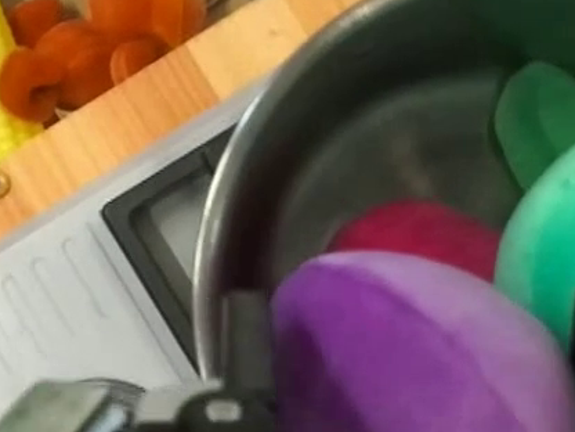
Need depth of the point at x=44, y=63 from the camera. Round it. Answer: 34 cm
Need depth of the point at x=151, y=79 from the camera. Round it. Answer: 28 cm
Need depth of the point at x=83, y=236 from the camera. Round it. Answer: 28 cm
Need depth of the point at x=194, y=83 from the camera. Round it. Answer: 28 cm
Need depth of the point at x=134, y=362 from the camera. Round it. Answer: 27 cm
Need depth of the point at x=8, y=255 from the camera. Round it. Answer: 28 cm
